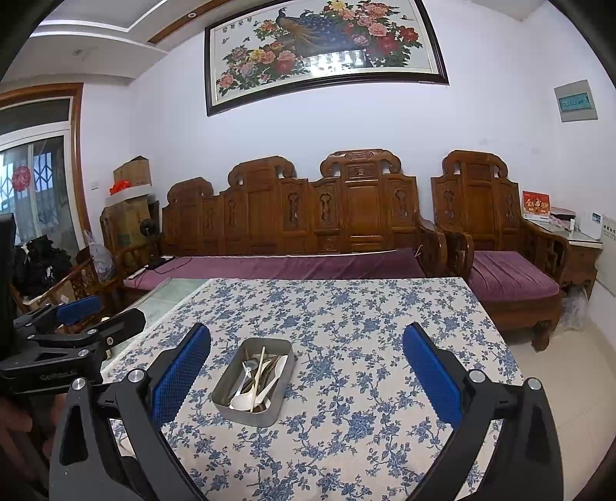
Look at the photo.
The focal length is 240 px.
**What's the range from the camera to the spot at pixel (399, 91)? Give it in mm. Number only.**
1178

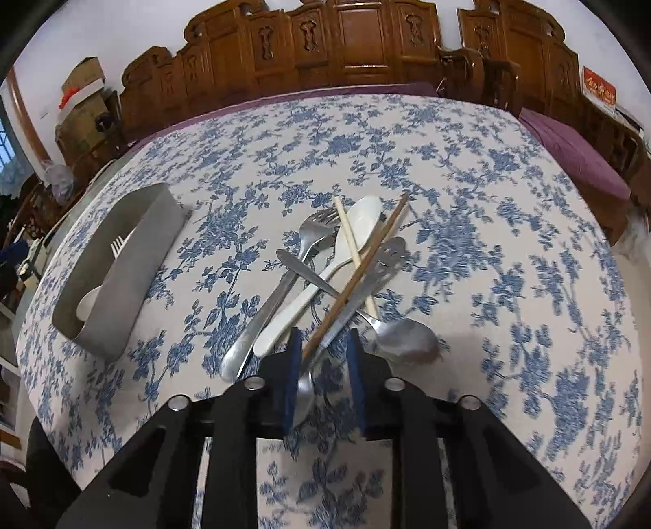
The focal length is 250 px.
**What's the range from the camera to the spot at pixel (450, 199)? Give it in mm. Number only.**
222

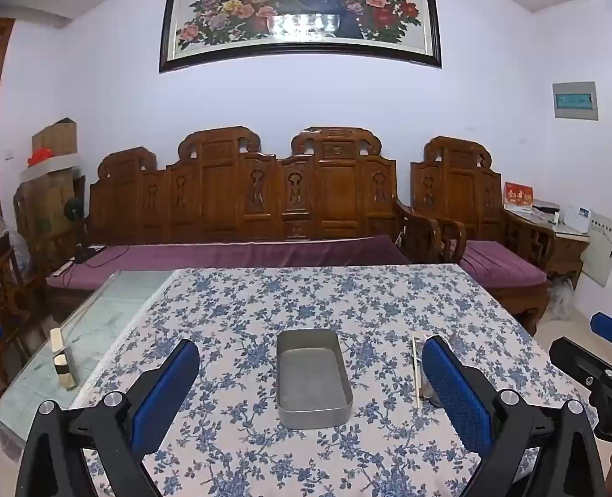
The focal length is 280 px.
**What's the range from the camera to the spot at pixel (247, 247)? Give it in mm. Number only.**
1469

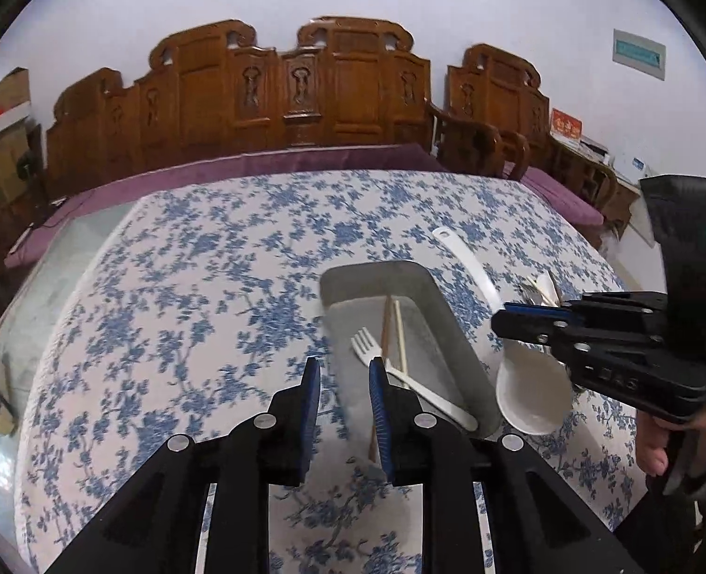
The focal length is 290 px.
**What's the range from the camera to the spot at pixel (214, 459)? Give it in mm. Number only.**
63

